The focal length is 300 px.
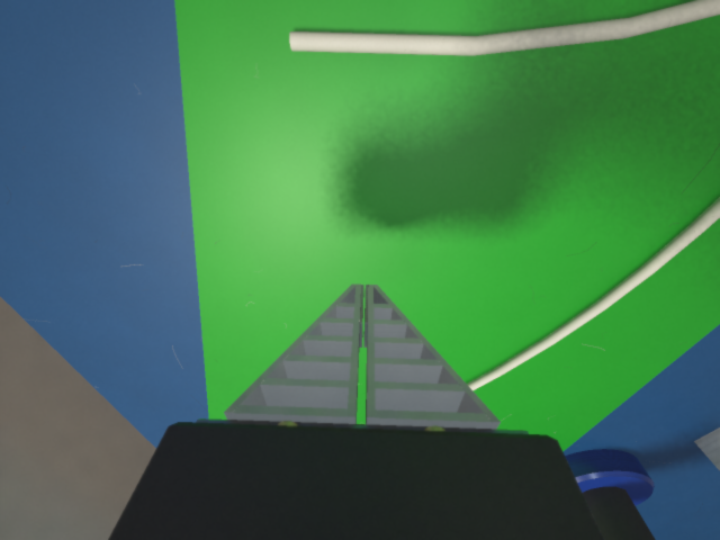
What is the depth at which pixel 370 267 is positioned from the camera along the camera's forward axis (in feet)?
0.582

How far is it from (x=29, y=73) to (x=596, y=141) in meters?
0.253

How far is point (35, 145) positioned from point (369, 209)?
16.8cm

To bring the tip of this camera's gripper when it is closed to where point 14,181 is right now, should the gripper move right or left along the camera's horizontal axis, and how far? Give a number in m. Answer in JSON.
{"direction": "left", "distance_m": 0.185}

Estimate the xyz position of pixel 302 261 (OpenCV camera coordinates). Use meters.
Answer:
(-0.034, -0.005, 0.177)

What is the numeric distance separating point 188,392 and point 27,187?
179mm

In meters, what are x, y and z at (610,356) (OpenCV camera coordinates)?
(0.175, 0.060, 0.209)

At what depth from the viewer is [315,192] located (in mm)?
154

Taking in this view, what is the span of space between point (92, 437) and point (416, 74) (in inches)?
20.83

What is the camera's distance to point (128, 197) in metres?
0.161

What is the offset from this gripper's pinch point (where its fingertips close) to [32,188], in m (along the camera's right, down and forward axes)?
(-0.177, -0.055, 0.034)

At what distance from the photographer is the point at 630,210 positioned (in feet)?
0.500

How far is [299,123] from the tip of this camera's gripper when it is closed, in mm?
84

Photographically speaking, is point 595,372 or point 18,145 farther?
point 595,372

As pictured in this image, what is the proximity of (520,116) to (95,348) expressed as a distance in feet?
1.038

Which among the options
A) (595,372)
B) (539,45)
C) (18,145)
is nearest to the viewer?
(539,45)

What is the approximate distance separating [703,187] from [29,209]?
13.81 inches

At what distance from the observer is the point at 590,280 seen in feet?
0.578

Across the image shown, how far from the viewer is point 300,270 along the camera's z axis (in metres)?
0.181

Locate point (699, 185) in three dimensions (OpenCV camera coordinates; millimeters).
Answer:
(163, -41, 144)

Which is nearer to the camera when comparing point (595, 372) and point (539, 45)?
point (539, 45)

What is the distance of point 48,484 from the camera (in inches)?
12.94

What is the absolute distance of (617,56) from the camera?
0.119 m

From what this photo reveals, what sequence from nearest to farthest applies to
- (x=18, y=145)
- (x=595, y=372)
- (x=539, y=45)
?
(x=539, y=45) < (x=18, y=145) < (x=595, y=372)

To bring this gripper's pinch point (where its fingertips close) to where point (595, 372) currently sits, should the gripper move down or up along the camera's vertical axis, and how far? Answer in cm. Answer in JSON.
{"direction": "down", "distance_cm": 6.4}

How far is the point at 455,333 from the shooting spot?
0.204 m
